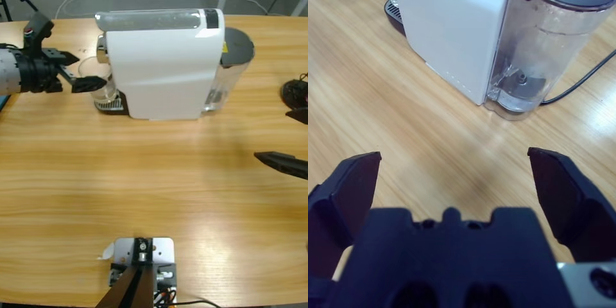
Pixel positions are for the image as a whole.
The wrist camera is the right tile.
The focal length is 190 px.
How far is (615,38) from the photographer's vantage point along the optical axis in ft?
1.201

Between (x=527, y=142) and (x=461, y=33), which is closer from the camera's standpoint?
(x=461, y=33)

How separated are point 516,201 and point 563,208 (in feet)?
0.585

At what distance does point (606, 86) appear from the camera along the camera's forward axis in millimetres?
327

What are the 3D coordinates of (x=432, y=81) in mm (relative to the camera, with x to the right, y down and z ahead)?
(-50, -120, 320)

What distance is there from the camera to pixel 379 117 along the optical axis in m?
0.293

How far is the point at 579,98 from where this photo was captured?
31.8cm

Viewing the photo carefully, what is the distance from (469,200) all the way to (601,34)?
1.290 ft

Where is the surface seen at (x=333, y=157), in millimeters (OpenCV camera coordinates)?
(-188, 5, 268)

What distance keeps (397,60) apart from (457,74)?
126 mm

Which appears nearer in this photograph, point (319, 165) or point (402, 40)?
point (319, 165)

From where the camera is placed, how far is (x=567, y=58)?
0.641 ft

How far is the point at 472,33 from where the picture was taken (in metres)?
0.209

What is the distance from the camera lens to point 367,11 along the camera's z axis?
375 millimetres

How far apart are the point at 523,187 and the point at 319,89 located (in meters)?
0.357

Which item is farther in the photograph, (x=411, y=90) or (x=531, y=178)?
(x=411, y=90)

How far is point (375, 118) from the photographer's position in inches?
11.53
